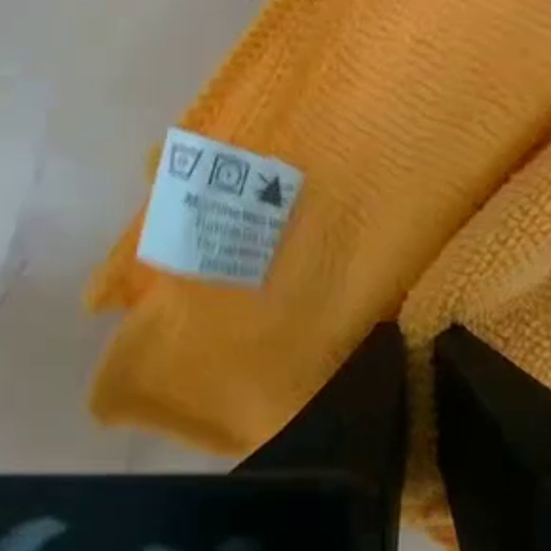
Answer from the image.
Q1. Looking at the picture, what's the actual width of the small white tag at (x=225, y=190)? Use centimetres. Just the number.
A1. 2.5

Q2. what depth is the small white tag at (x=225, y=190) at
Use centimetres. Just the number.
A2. 11.2

